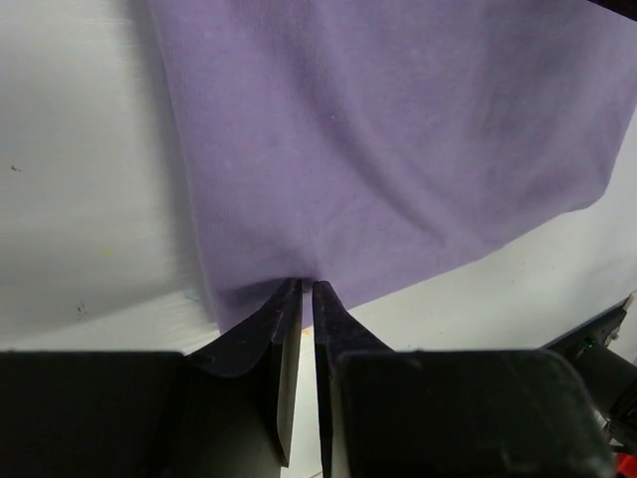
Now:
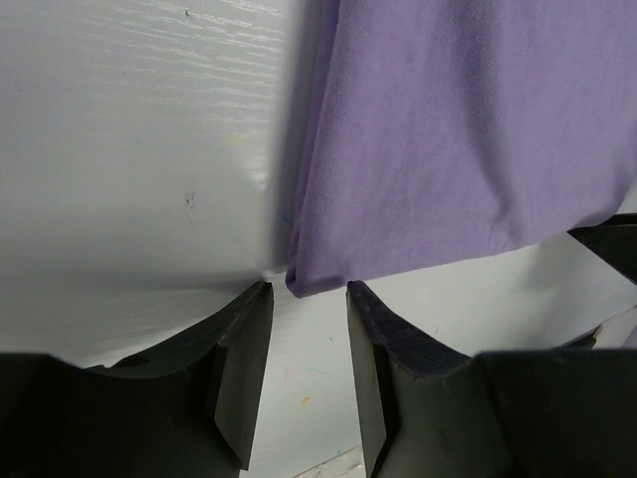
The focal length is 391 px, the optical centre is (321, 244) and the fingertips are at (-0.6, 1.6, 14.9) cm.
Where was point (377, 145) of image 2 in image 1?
[263, 225]
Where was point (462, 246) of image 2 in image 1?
[406, 275]
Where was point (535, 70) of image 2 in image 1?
[434, 103]
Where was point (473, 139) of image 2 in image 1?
[374, 191]
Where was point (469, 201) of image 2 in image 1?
[393, 246]
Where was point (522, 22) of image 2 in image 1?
[399, 70]
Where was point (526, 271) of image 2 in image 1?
[513, 267]
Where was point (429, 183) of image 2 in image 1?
[339, 242]
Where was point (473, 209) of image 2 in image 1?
[401, 250]
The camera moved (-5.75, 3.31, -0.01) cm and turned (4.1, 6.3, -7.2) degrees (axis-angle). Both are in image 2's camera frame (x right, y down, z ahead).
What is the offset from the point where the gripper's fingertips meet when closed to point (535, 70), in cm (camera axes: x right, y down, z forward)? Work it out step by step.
Match in image 1: (434, 103)
Lens distortion: small
Without the rotation = (434, 103) rotated by (-4.1, -6.3, 7.2) degrees = (401, 149)
Parallax in x = 401 - 535 = -134 px
Pixels from centre = 401 - 321 = 80 px
Depth = (focal length · move right - pixels from centre · move ahead) / parallax = (391 · (-5.75) - 80 · (-0.01)) / (-134) = (-2248.25 - (-0.8)) / (-134) = -2247.45 / (-134) = 16.8 cm
Right of the camera ≈ 9.4 cm
Down from the camera ≈ -7.6 cm
From the fingertips = (right, down, depth) - fingertips = (9.4, -7.6, 16.8) - (-0.6, 1.6, 14.9) = (10.0, -9.2, 1.9) cm
Is that point where the fingertips would close? no
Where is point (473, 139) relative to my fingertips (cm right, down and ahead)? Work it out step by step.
Match in image 1: (374, 191)
Lens distortion: small
Without the rotation = (374, 191) rotated by (-4.1, -6.3, 7.2) degrees = (335, 224)
Parallax in x = 335 - 473 = -138 px
Pixels from centre = 335 - 321 = 14 px
Depth = (focal length · move right - pixels from centre · move ahead) / parallax = (391 · (-5.75) - 14 · (-0.01)) / (-138) = (-2248.25 - (-0.14)) / (-138) = -2248.11 / (-138) = 16.3 cm
Right of the camera = (x - centre x) · depth / focal length = (473 - 321) · 16.3 / 391 = 6.3 cm
Down from the camera = (y - centre y) · depth / focal length = (139 - 244) · 16.3 / 391 = -4.4 cm
From the fingertips = (right, down, depth) - fingertips = (6.3, -4.4, 16.3) - (-0.6, 1.6, 14.9) = (6.9, -6.0, 1.4) cm
Is that point where the fingertips would close? no
